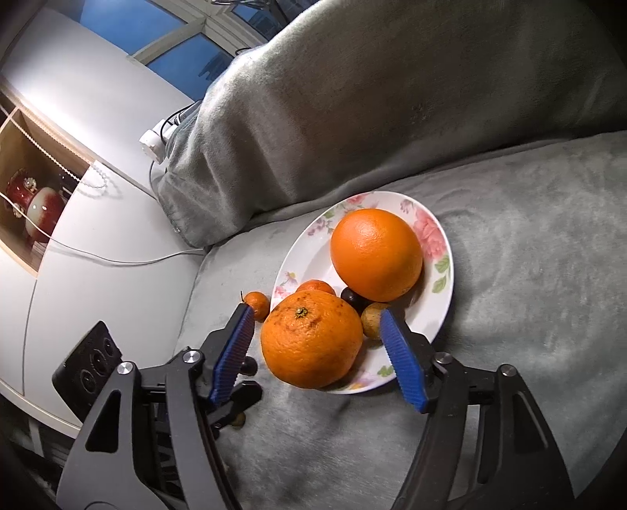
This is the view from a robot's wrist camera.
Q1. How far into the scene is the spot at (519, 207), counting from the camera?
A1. approx. 13.6 centimetres

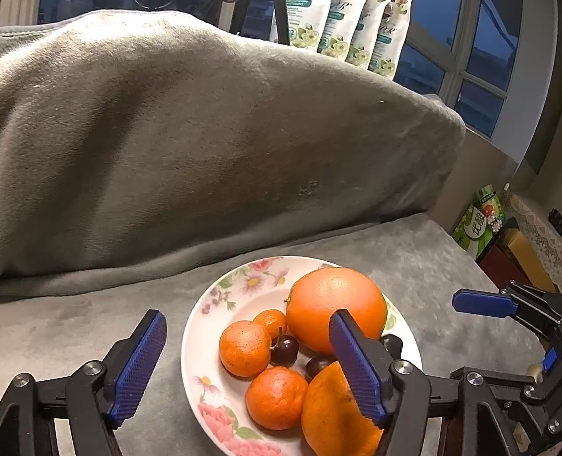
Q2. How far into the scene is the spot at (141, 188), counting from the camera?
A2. approx. 16.8 centimetres

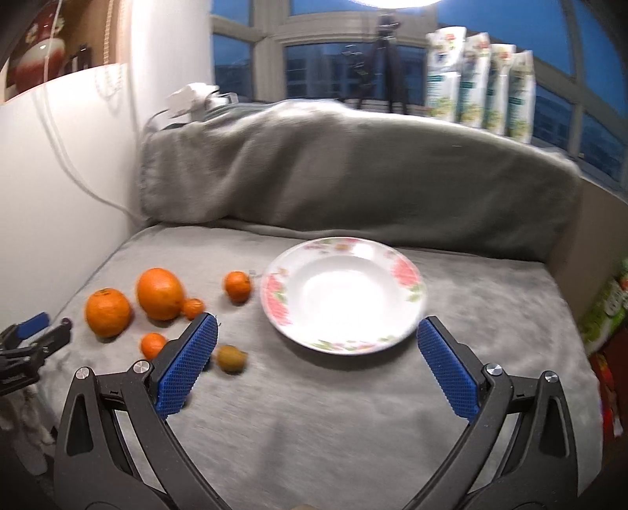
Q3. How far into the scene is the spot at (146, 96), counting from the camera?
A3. approx. 35.6 centimetres

